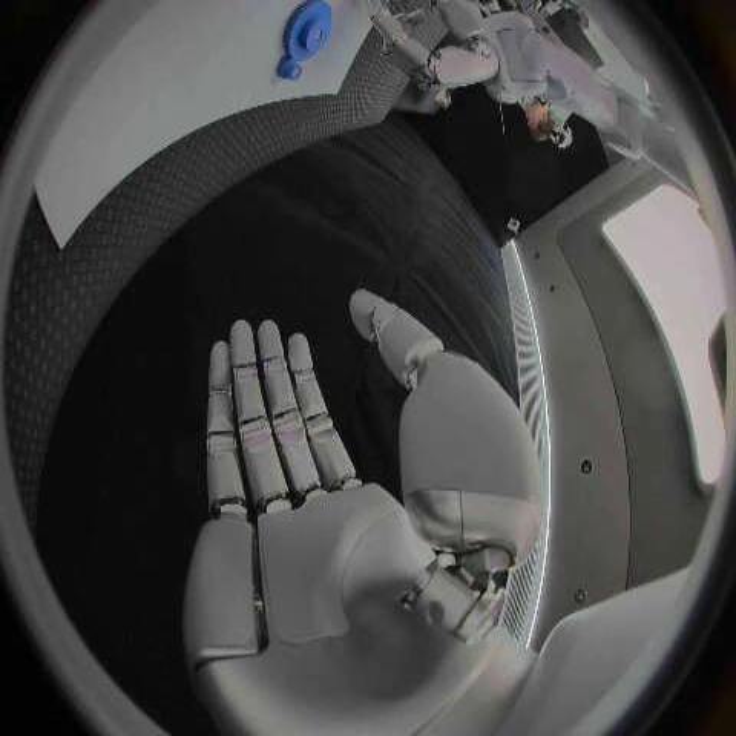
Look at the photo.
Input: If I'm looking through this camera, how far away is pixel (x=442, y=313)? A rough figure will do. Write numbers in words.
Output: One hundred eight centimetres
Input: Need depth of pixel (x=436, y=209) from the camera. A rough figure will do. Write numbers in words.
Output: One hundred forty-eight centimetres
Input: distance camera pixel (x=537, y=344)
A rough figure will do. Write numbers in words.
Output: One hundred forty-nine centimetres
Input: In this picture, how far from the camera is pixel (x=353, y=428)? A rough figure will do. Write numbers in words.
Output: Sixty-one centimetres
